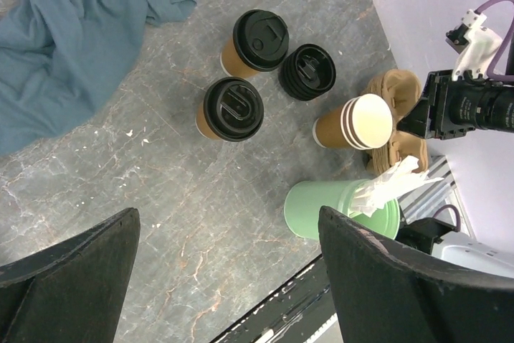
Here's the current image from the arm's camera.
The straight-line distance between the gripper tips and the lid at 261,29 is 36.4 cm.
